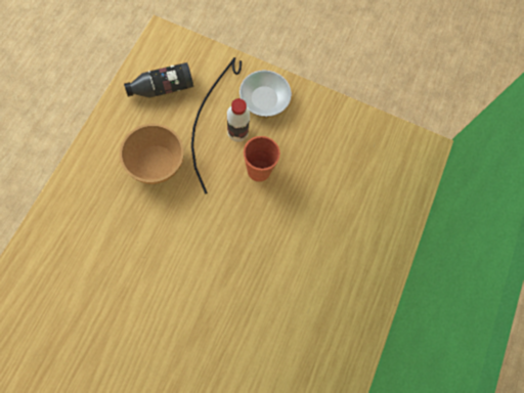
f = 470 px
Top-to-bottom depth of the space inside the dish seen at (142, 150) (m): 0.05
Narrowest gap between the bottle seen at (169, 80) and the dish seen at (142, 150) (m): 0.08
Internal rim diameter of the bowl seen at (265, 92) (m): 0.11
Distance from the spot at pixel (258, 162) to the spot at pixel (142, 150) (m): 0.24
